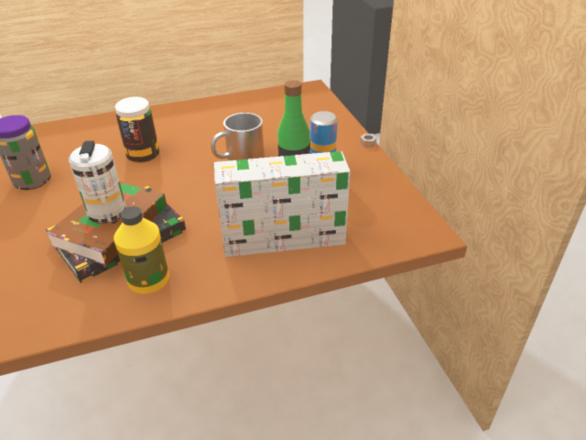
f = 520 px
Which one is less deep in the scene, the point at (x=17, y=218) or the box @ (x=282, y=203)? Answer: the box @ (x=282, y=203)
What distance separates the bottle @ (x=141, y=252) from the camera? Answer: 0.787m
Which one's nearer, the point at (x=91, y=427) or the point at (x=150, y=197)? Answer: the point at (x=150, y=197)
Depth of the point at (x=151, y=150) from the viewer? Answer: 1.130m
distance from camera to the mug @ (x=241, y=140)? Answer: 1.075m
From this vantage point, how far off is the jar @ (x=137, y=129)? Answer: 1.085m
Where along the depth axis is the point at (x=217, y=190), counting from the camera? Answer: 0.813m
